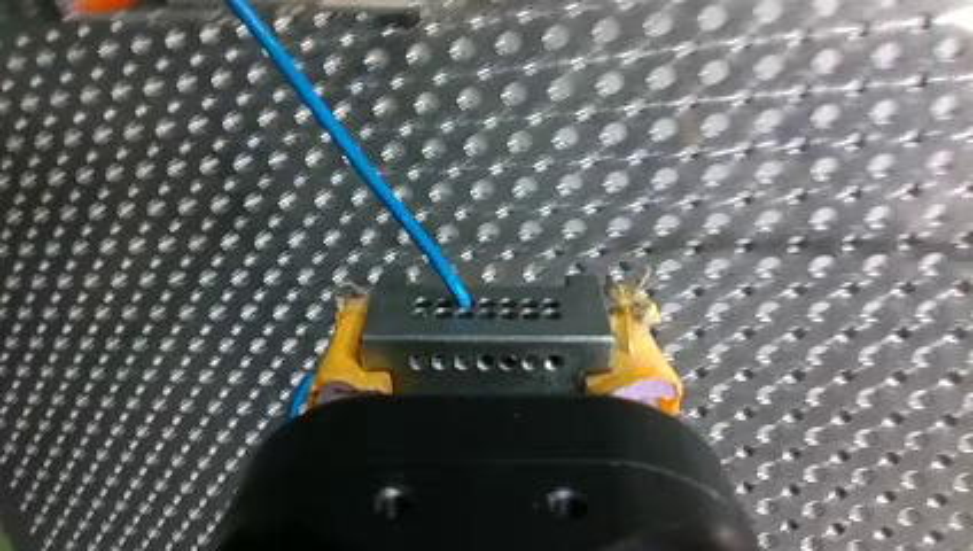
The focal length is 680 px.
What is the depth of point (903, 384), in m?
0.291
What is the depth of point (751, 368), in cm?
30.7
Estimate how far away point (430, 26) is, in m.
0.292
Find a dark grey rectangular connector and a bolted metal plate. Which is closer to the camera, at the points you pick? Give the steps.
Dark grey rectangular connector: pixel (522, 343), depth ≈ 11.7 cm
Bolted metal plate: pixel (721, 143), depth ≈ 27.7 cm
Depths: 11.7 < 27.7
Closer to the camera: dark grey rectangular connector
